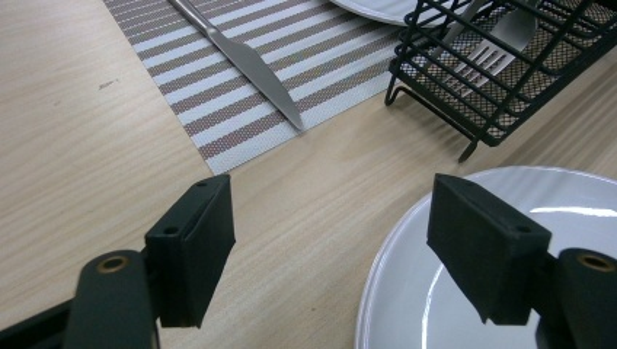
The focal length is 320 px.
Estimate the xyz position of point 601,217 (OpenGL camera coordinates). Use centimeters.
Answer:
(15.3, -2.2, -16.3)

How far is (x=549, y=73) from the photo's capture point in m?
0.129

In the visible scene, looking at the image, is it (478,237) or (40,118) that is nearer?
(478,237)

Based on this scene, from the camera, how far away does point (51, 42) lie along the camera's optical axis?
0.249 m

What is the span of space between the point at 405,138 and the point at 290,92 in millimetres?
86

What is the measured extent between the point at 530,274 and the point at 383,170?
127 millimetres

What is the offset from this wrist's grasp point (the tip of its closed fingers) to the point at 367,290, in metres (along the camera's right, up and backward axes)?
(0.016, -0.041, -0.020)

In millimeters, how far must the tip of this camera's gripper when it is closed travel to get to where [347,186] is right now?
73

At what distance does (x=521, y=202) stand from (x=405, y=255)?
0.244 ft

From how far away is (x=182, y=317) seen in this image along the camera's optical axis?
0.230ft

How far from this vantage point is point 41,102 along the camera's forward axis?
8.45 inches

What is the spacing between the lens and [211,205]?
0.270ft

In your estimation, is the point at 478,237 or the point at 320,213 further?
the point at 320,213

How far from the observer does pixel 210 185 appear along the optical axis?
0.091 m

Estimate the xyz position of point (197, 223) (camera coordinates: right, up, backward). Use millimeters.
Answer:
(-26, -11, -73)

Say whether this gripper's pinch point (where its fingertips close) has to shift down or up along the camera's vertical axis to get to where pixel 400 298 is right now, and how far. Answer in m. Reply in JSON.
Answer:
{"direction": "down", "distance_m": 0.047}

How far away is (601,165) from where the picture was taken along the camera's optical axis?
0.201 metres

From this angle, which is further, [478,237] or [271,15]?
[271,15]

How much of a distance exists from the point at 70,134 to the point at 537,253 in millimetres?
245

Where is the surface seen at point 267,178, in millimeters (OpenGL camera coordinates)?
(-24, -2, -187)

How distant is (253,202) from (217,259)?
0.092 meters

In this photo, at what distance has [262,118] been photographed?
0.212 meters

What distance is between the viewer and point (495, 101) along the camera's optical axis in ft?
0.505

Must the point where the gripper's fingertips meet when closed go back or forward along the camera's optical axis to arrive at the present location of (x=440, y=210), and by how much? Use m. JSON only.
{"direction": "back", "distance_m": 0.020}

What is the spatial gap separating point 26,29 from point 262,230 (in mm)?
270

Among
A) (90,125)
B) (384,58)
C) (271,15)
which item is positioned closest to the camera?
(90,125)

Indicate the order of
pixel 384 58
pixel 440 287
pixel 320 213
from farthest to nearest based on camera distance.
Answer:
pixel 384 58 > pixel 320 213 > pixel 440 287
